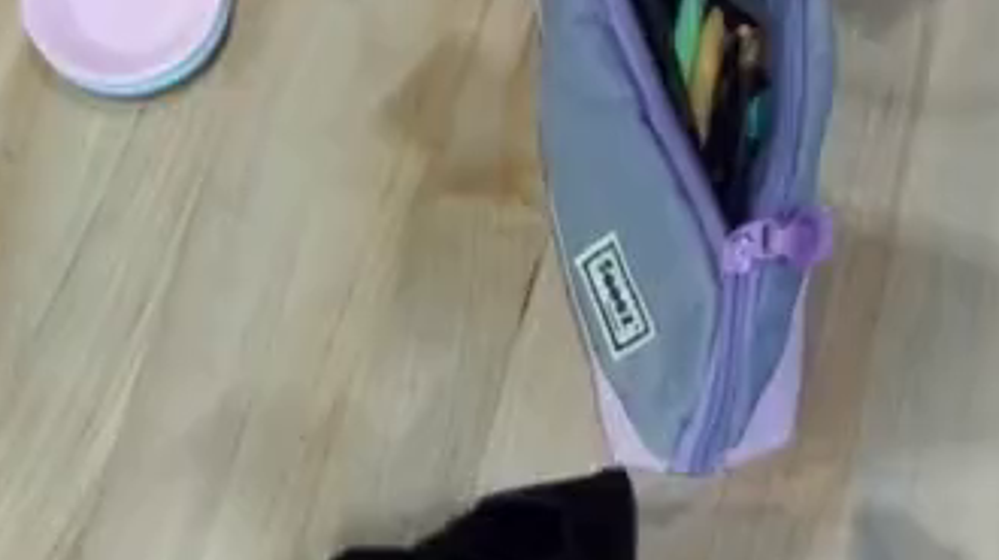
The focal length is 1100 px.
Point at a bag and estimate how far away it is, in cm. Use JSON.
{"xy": [685, 155], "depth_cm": 34.3}
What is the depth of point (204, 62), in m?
0.448
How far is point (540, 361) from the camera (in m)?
0.427
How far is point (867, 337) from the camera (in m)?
0.432
